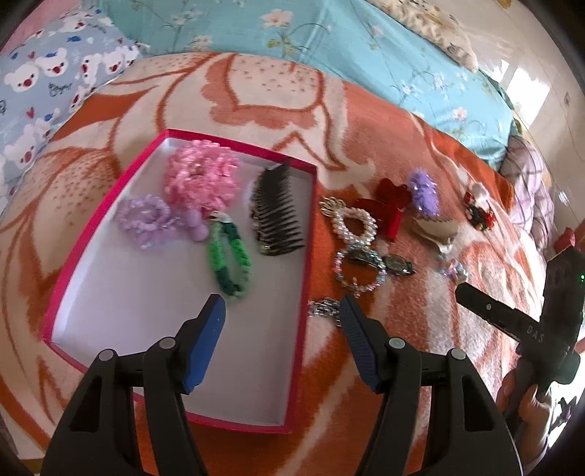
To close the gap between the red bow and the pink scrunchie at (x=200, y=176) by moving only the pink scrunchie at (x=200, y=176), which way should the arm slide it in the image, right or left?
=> right
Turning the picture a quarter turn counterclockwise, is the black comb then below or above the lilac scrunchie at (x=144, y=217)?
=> above
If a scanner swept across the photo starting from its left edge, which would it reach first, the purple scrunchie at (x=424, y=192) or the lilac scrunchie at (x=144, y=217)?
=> the lilac scrunchie
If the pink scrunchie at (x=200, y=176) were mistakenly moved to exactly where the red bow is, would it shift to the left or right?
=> right
